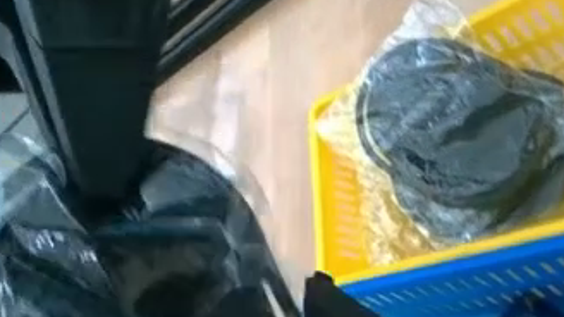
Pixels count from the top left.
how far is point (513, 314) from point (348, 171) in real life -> 0.120 metres.
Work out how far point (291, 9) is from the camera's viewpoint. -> 0.485 metres.
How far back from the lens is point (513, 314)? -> 0.249 metres.
